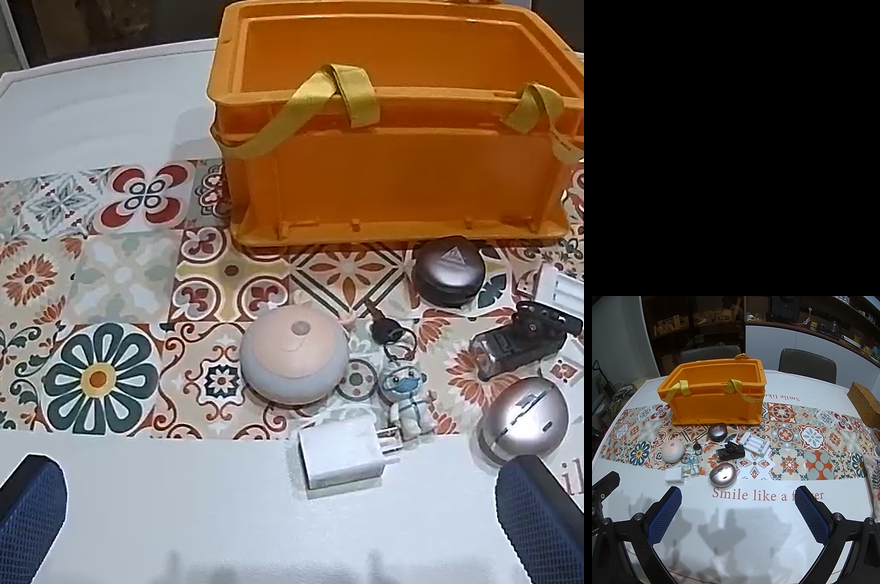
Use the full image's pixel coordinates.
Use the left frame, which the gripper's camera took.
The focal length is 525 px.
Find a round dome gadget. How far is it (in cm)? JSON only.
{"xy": [293, 354], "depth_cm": 33.1}
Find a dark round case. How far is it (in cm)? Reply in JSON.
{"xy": [446, 271], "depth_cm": 37.1}
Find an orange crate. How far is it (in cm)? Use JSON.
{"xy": [397, 160], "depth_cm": 35.5}
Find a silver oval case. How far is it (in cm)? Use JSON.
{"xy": [523, 421], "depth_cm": 29.5}
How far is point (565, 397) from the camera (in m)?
0.33
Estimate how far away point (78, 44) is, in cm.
116.3
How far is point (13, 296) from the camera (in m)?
0.42
